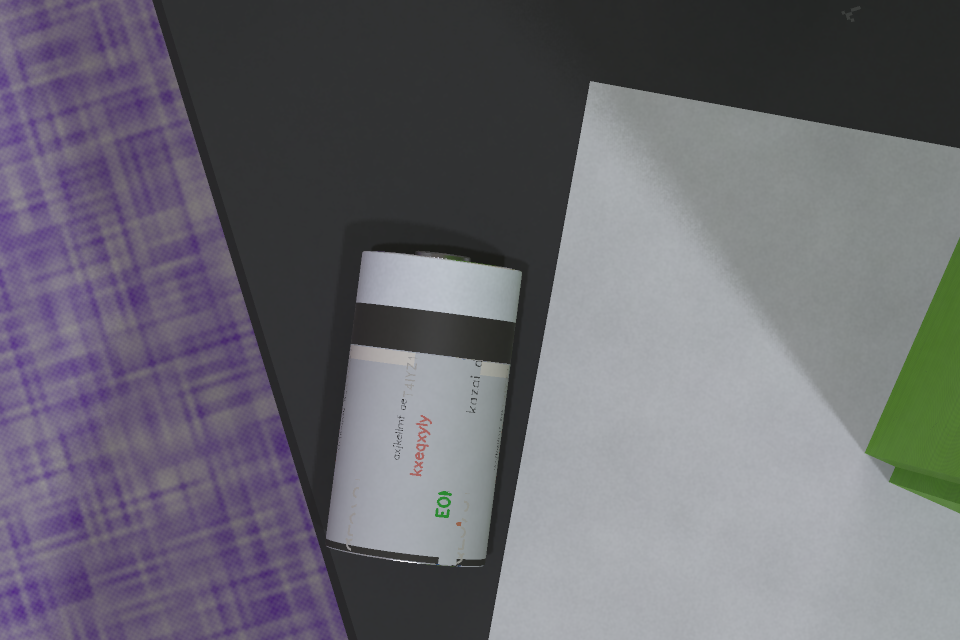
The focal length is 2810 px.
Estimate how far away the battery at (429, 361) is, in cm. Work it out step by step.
Physical span ~ 6.2 cm
Opposite edges: (404, 561), (443, 253)
Span in the image = sqrt((443 - 404)**2 + (561 - 253)**2) = 310 px
Distance from the camera = focal length * physical span / span in the image = 2810 * 6.2 / 310 = 56.2 cm
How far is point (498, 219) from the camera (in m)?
0.59
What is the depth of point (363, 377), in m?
0.56
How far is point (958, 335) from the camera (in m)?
0.54
